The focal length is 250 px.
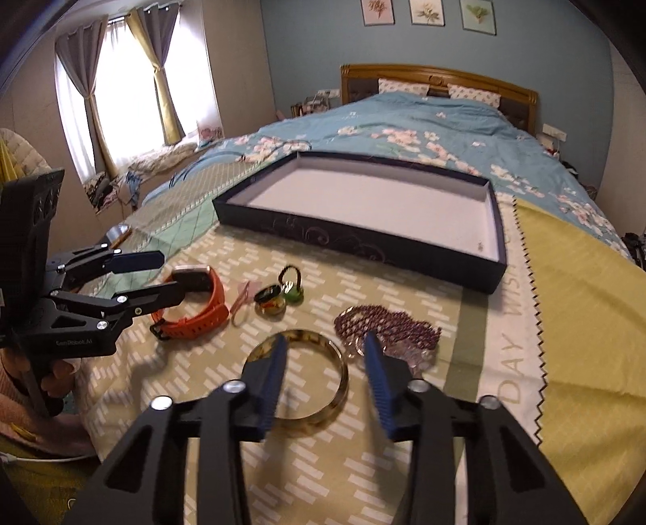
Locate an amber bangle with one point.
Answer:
[318,375]

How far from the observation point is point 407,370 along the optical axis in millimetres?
89

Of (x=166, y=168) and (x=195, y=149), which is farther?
(x=195, y=149)

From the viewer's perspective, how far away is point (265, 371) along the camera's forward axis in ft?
0.289

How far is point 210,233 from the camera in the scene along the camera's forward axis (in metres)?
0.265

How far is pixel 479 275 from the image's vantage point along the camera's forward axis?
161 millimetres

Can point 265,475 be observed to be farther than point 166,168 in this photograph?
No

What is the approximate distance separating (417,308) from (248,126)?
2.844 m

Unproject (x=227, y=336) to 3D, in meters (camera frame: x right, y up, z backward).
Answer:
(-0.069, -0.040, -0.163)

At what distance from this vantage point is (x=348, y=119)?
0.976 m

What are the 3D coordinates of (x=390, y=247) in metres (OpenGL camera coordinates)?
(0.051, 0.025, -0.187)

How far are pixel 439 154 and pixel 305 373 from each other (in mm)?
713

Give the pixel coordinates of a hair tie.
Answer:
(286, 290)

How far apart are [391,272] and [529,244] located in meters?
0.178

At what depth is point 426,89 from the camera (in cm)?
146.6

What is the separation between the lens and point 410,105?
1.401m

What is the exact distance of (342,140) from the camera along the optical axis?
0.649 metres

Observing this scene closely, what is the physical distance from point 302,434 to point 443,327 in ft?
0.368

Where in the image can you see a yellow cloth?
[585, 322]

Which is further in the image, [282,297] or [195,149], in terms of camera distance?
[195,149]
